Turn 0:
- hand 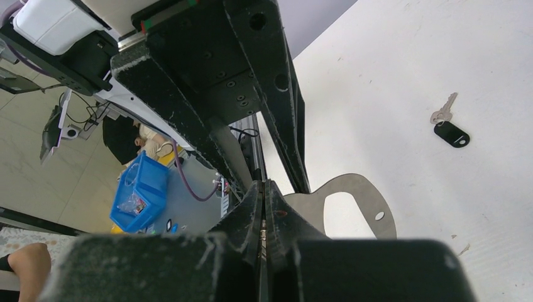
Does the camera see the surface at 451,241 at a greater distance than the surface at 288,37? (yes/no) no
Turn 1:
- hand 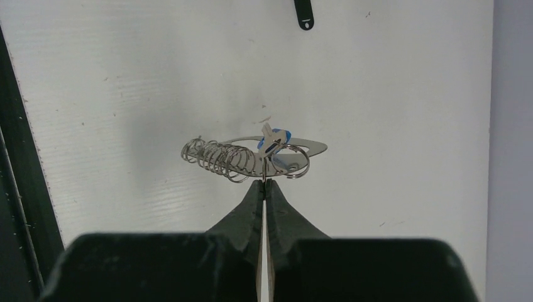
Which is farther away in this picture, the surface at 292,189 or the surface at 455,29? surface at 455,29
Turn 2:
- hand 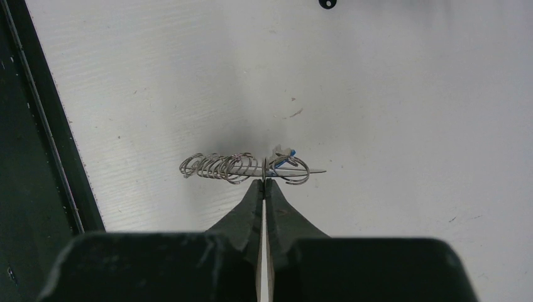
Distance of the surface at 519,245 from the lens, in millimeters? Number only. 395
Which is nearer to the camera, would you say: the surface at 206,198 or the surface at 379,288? surface at 379,288
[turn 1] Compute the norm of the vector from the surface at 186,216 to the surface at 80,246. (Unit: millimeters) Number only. 293
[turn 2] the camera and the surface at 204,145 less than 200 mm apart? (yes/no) no
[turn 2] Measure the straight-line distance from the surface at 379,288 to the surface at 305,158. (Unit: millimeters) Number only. 292
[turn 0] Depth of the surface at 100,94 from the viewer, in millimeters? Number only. 450
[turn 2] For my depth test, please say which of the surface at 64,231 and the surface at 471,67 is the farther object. surface at 471,67
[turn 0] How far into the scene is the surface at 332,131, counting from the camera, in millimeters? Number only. 508
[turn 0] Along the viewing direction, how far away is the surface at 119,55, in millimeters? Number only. 124
